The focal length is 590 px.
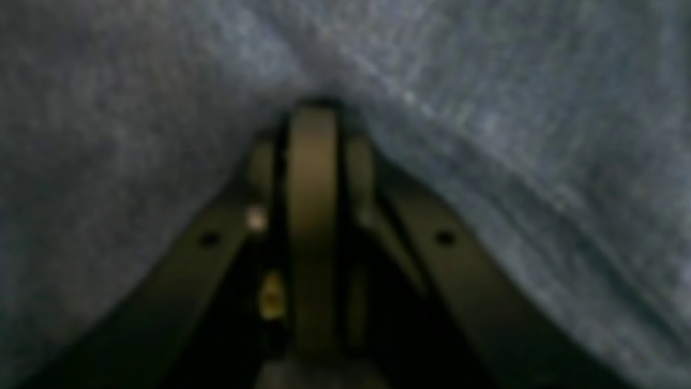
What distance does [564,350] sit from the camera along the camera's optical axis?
0.063 m

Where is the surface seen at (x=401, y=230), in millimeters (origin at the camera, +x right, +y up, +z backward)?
(8, -5, -85)

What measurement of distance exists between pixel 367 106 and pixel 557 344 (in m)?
0.058

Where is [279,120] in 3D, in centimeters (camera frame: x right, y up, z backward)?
(-1.2, 1.4, -10.9)

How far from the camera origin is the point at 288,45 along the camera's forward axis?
112 mm

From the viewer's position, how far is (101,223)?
115 millimetres

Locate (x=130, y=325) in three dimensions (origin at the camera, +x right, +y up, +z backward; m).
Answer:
(-0.024, -0.015, -0.065)

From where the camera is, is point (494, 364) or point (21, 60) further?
point (21, 60)

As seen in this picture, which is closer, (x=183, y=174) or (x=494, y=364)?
(x=494, y=364)

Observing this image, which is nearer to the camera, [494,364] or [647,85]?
[494,364]

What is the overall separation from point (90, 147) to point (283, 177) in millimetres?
42

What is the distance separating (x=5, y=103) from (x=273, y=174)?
0.058 m

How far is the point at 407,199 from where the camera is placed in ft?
0.296

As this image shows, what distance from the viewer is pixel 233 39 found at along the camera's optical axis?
0.111m

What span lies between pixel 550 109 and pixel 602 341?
44 mm

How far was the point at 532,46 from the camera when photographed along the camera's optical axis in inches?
4.39

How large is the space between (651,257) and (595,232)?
0.035 ft

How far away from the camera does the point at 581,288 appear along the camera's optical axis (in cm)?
10.8

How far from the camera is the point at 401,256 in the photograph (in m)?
0.081

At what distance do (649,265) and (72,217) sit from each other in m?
0.110

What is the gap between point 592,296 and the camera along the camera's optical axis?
0.109 m
